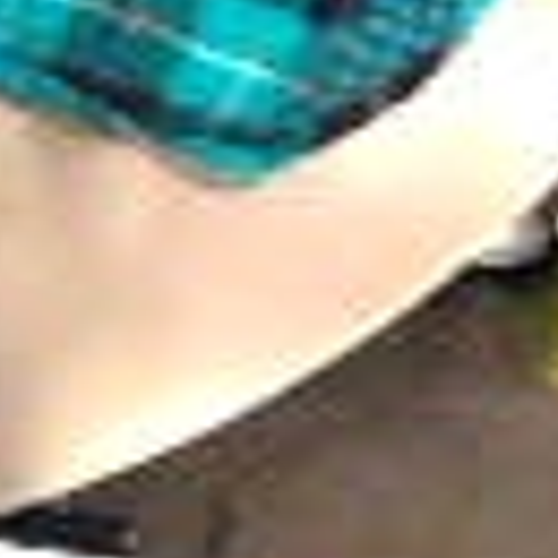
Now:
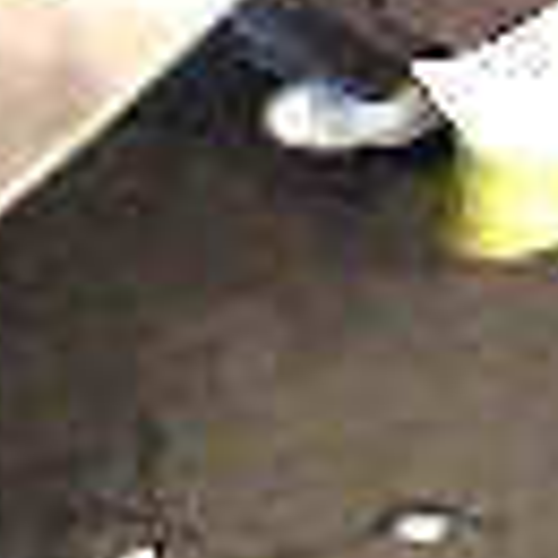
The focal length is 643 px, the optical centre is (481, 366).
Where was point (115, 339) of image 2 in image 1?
hidden
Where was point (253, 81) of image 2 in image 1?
hidden
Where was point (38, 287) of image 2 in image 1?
hidden
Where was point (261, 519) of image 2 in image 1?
out of view
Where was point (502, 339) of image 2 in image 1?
out of view
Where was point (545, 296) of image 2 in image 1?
out of view
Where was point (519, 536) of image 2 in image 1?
out of view
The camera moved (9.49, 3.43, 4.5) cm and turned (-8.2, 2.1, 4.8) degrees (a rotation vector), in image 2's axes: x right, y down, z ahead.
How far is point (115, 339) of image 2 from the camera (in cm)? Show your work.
Same point in image 1: hidden, so can't triangulate
Estimated depth: about 93.3 cm
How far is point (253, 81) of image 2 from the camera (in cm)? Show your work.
Same point in image 1: hidden, so can't triangulate
Estimated depth: about 89.9 cm
